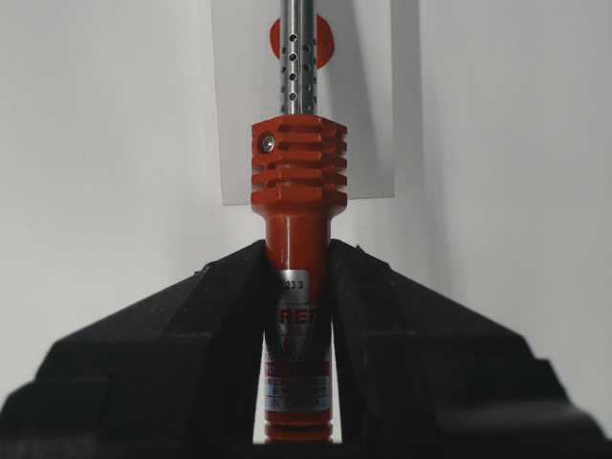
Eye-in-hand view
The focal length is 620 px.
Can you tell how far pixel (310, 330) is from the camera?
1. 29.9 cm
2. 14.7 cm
2. 14.7 cm

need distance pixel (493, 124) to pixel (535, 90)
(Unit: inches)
0.7 in

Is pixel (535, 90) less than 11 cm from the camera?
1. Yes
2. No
2. No

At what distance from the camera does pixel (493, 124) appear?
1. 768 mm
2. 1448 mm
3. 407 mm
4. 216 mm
4. 216 mm

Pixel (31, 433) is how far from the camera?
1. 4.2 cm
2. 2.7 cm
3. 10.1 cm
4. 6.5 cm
4. 6.5 cm

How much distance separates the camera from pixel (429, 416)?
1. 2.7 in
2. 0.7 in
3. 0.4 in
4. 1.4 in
1. 2.7 in

